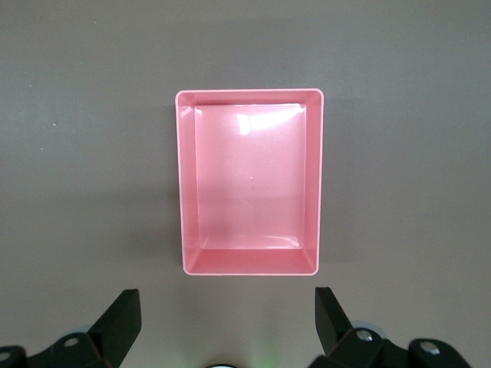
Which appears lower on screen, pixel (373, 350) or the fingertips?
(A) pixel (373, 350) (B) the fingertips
(A) pixel (373, 350)
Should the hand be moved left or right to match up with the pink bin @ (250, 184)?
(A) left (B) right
(B) right
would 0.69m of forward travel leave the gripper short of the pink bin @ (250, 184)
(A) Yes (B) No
(B) No
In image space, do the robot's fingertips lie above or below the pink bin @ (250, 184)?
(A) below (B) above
(A) below
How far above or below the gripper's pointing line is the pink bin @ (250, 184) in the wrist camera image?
0.010m up
